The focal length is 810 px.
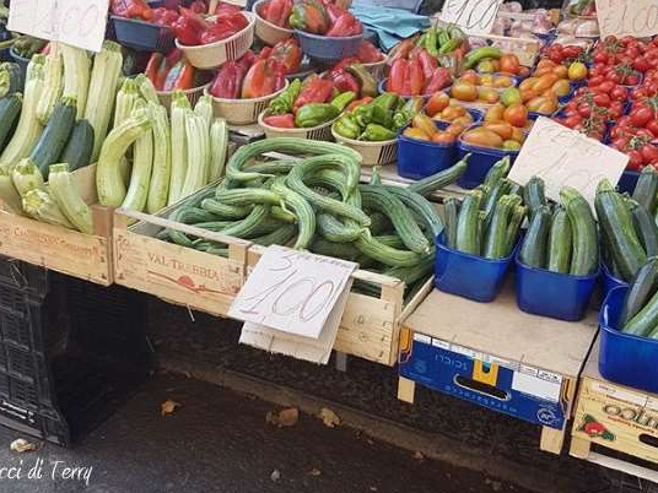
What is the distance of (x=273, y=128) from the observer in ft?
10.8

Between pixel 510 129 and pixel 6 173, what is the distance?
1.80 m

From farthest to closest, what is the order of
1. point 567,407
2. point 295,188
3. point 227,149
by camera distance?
1. point 227,149
2. point 295,188
3. point 567,407

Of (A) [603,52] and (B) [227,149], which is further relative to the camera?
(A) [603,52]

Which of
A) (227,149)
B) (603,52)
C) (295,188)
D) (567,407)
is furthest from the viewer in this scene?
(603,52)

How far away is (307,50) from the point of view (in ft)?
12.9

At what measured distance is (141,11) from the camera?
3713 mm

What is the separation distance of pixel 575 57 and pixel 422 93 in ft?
3.60

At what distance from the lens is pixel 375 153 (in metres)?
3.19

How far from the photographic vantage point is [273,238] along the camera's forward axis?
8.37 ft

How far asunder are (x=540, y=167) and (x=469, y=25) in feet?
7.47

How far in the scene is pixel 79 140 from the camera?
2.85 m

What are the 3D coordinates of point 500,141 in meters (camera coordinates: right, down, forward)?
(0.64, -0.39, 3.04)

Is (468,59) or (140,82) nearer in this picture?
(140,82)

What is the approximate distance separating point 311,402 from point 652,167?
1820 millimetres

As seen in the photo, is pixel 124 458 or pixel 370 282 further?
pixel 124 458

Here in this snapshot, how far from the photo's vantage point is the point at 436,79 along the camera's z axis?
3736 millimetres

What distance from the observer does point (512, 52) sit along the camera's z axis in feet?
14.6

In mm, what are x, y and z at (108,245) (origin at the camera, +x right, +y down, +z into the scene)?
(-713, -2, 2594)

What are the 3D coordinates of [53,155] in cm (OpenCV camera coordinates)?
(-97, -32, 280)

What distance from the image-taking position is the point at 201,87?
12.1 feet

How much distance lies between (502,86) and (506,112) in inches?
23.0

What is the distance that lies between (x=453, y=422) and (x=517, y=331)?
140 cm
